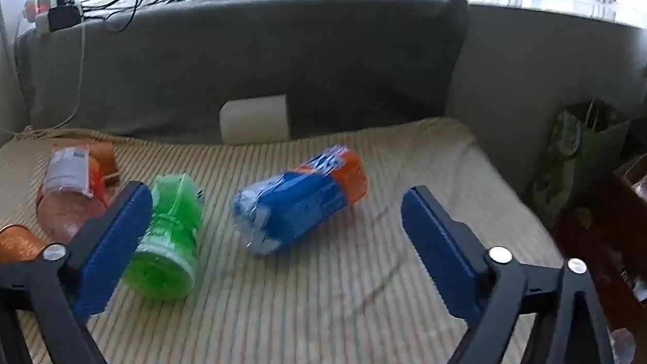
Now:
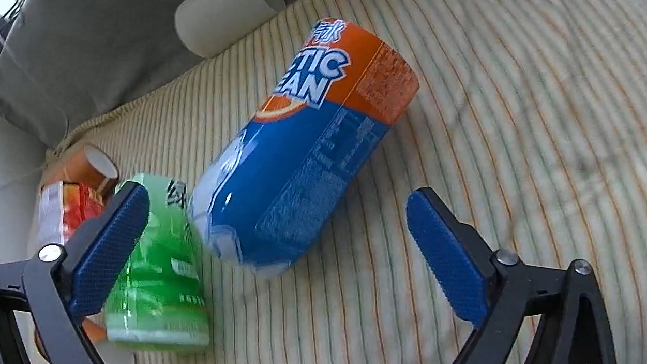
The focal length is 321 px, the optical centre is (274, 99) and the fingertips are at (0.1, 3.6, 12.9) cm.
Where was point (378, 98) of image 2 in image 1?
[350, 185]
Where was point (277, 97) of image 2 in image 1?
[305, 166]
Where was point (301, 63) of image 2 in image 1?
[320, 157]
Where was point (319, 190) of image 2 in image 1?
[311, 212]
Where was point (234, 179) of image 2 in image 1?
[277, 187]
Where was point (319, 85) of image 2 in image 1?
[327, 168]
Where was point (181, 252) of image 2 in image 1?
[197, 228]
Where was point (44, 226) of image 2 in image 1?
[60, 167]
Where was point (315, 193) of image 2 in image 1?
[309, 212]
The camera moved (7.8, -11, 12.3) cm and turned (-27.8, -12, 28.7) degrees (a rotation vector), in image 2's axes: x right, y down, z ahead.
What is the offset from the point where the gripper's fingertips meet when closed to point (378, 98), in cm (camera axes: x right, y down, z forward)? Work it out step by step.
Match in image 1: (350, 185)
Lens distortion: small
Without the rotation = (350, 185) rotated by (27.8, 12, -28.7) degrees = (422, -38)
Disparity in y = -38 - 98 = -136 px
Pixels from centre = -38 - 99 = -137 px
Depth = (focal length * move down - pixels from centre * move ahead) / disparity = (321 * (-11) - (-137) * 12.3) / (-136) = (-3531 - (-1685.1)) / (-136) = -1845.9 / (-136) = 13.6 cm
Right of the camera ~ 4.6 cm
Down from the camera ~ -0.1 cm
From the fingertips = (right, down, depth) - fingertips = (4.6, -0.1, 13.6) - (0.1, 3.6, 12.9) = (4.5, -3.7, 0.7) cm
Between the fingers? no
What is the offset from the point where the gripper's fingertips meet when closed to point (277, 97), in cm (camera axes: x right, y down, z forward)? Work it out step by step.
Match in image 1: (305, 166)
Lens distortion: small
Without the rotation = (305, 166) rotated by (27.8, 12, -28.7) degrees = (366, -31)
Disparity in y = -31 - 97 = -128 px
Pixels from centre = -31 - 99 = -130 px
Depth = (focal length * move down - pixels from centre * move ahead) / disparity = (321 * (-11) - (-130) * 12.3) / (-128) = (-3531 - (-1599)) / (-128) = -1932 / (-128) = 15.1 cm
Right of the camera = (x - centre x) * depth / focal length = (277 - 274) * 15.1 / 321 = 0.1 cm
Down from the camera = (y - centre y) * depth / focal length = (97 - 99) * 15.1 / 321 = -0.1 cm
From the fingertips = (right, down, depth) - fingertips = (0.1, -0.1, 15.1) - (0.1, 3.6, 12.9) = (0.0, -3.7, 2.2) cm
Between the fingers? no
